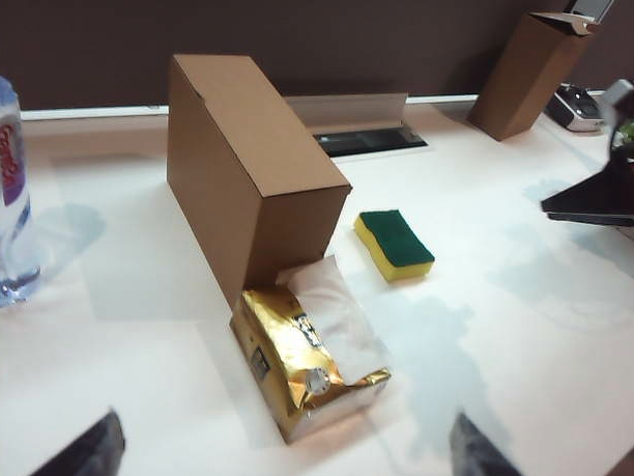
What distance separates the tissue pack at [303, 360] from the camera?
0.414 m.
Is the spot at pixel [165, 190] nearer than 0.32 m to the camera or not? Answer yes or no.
No.
